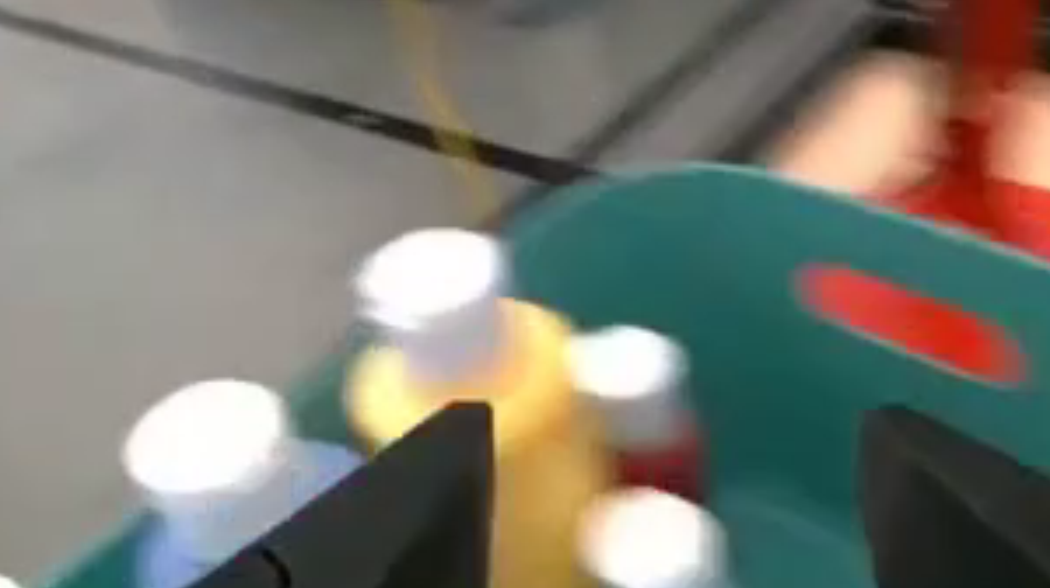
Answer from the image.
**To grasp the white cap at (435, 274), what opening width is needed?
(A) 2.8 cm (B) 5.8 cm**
(A) 2.8 cm

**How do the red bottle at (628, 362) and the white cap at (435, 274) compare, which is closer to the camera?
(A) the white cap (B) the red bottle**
(A) the white cap

